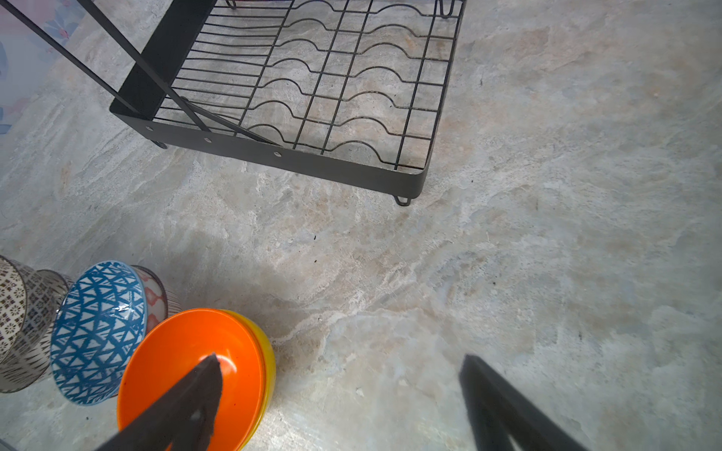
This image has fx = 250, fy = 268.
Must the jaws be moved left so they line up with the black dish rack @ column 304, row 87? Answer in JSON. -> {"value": true}
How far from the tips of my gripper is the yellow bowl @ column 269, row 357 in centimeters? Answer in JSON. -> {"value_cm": 15.6}
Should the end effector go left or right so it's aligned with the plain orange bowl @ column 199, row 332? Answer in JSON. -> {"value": "left"}
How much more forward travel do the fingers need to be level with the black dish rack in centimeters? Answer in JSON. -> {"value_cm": 33.9}
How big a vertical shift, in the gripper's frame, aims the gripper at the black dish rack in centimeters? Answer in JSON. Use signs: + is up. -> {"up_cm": 9.1}
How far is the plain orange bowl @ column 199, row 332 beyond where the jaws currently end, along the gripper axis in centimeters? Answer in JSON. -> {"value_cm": 10.2}
